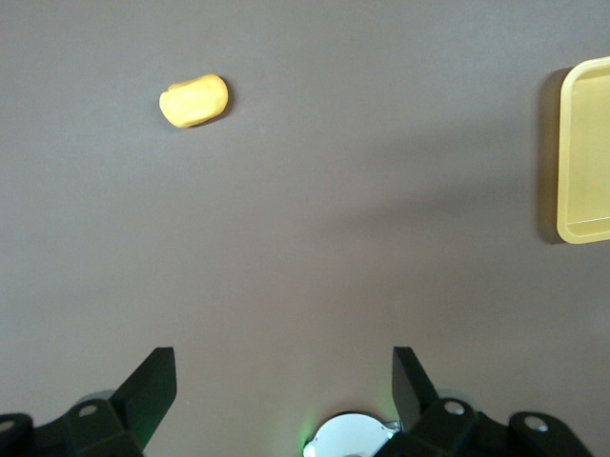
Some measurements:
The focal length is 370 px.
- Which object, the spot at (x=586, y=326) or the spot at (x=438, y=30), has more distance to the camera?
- The spot at (x=586, y=326).
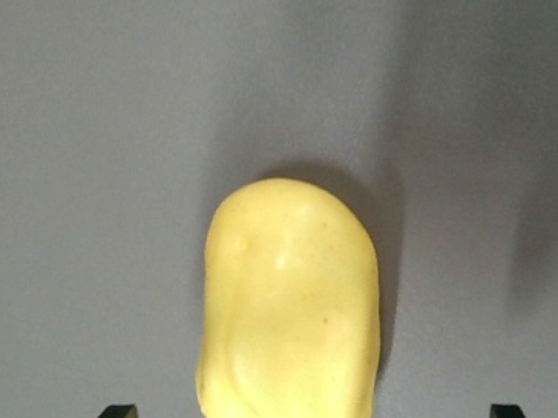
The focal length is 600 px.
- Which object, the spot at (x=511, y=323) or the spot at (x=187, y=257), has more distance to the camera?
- The spot at (x=187, y=257).
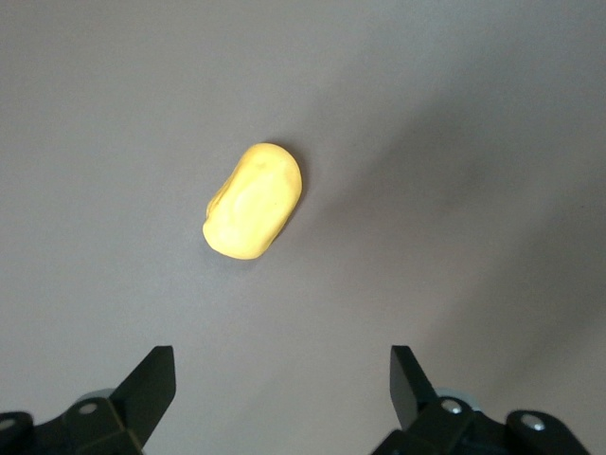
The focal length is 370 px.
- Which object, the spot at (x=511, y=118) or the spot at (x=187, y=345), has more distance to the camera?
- The spot at (x=187, y=345).
